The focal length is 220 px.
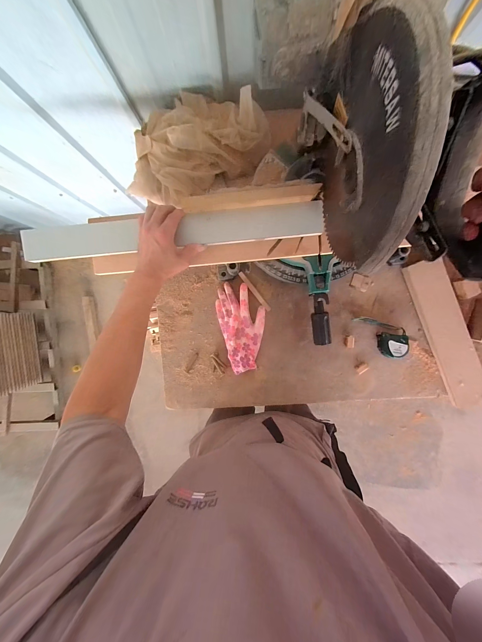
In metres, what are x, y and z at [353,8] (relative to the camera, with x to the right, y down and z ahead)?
(0.118, -0.327, 0.234)

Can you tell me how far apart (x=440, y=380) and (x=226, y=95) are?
2.806ft

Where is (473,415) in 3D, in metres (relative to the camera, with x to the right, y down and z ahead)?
(1.493, 0.605, 1.436)

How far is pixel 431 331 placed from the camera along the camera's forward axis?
552 millimetres

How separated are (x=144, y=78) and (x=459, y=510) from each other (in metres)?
2.668

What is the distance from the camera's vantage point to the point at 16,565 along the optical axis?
191 mm

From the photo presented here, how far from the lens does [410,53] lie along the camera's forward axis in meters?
0.176

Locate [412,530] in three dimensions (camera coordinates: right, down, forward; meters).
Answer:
(1.121, 1.366, 1.459)

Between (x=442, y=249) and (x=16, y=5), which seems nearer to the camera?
(x=442, y=249)

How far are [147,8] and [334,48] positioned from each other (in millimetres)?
347

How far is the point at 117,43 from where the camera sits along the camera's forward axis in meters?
0.422

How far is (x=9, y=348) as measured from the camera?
1152 mm

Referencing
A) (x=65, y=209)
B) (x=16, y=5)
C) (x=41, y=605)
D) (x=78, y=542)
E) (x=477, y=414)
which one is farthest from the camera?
(x=477, y=414)

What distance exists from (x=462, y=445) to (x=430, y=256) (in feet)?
6.379

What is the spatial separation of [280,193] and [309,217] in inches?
2.79

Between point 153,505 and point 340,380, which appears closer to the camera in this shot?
point 153,505

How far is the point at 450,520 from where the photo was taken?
1487mm

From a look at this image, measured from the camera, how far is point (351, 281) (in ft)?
1.799

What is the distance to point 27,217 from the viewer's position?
1174mm

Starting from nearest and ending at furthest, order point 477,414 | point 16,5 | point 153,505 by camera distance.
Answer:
point 153,505, point 16,5, point 477,414

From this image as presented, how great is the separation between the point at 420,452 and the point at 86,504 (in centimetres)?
197.2

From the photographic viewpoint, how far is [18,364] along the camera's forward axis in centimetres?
120.1

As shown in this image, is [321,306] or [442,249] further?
[321,306]
